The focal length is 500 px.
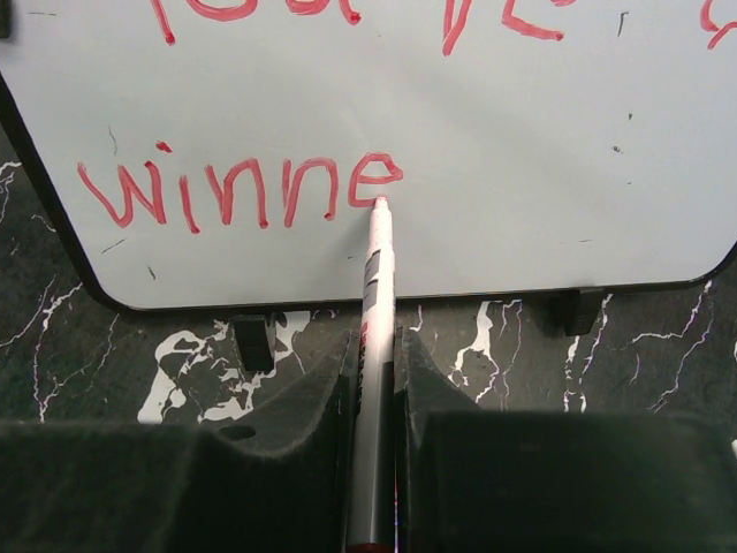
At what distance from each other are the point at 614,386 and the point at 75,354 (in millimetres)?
270

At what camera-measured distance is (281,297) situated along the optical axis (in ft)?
0.741

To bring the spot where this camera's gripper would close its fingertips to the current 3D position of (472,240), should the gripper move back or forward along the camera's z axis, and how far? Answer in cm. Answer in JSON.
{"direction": "forward", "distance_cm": 6.0}

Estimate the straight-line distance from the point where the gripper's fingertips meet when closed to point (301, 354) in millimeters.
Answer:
107

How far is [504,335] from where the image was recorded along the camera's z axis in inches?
10.25

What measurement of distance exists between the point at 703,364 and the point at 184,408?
0.278m

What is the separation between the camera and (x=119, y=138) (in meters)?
0.167

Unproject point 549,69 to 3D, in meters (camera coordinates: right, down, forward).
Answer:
(0.059, -0.068, 0.159)

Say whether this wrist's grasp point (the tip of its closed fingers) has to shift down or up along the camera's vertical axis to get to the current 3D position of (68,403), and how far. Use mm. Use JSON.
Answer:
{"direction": "down", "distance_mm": 38}

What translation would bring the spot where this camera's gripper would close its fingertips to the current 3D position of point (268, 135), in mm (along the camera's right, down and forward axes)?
(-36, -66, 21)

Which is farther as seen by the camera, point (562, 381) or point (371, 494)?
point (562, 381)

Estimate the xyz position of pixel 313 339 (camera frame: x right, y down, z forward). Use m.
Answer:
(-0.027, 0.031, 0.250)

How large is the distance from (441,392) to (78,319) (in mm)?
207

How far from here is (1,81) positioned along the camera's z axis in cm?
15.2

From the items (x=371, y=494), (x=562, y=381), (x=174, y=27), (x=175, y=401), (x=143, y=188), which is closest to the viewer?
(x=371, y=494)

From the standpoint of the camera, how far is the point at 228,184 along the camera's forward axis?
7.22 inches

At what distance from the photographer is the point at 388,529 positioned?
0.091m

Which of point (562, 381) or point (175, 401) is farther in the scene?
point (562, 381)

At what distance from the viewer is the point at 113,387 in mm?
236

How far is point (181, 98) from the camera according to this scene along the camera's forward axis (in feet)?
0.523

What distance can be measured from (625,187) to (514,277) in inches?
2.39

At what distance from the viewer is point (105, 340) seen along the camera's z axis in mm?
239

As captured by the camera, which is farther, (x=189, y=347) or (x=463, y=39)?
(x=189, y=347)

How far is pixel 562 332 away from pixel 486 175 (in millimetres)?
120

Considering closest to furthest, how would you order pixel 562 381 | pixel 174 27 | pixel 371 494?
pixel 371 494 → pixel 174 27 → pixel 562 381

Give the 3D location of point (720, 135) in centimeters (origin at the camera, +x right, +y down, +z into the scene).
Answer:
(13.4, -5.4, 18.0)
